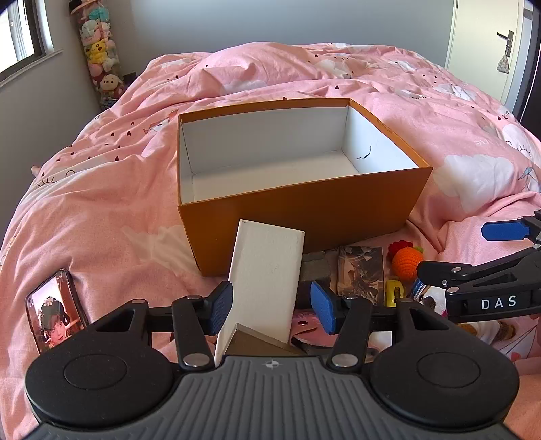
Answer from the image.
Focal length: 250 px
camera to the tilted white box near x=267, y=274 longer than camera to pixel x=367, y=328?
yep
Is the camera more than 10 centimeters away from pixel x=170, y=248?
yep
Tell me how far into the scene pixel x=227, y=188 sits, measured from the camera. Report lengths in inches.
14.9 inches
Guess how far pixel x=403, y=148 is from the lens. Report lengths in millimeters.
280 millimeters
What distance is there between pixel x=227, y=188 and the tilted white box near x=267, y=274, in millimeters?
216 millimeters
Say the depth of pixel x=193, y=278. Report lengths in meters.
0.266 meters
